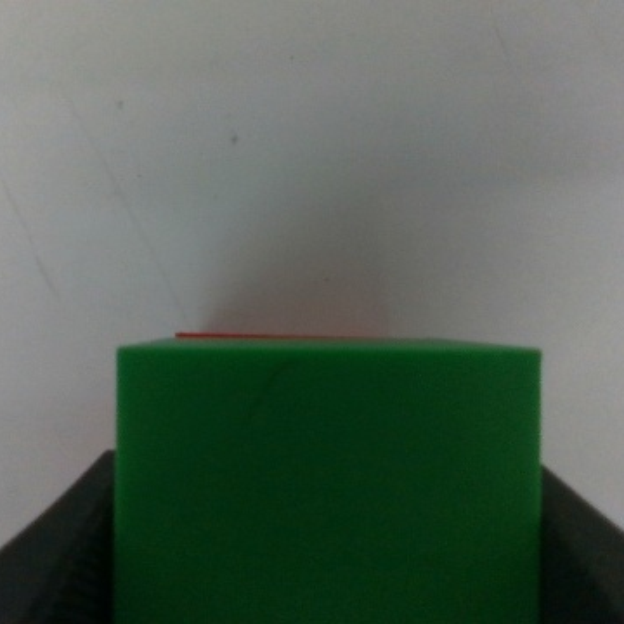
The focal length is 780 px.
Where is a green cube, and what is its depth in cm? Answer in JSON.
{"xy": [326, 500], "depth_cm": 9.8}
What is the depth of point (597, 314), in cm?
19.8
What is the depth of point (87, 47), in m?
0.20
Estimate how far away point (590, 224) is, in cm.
19.9
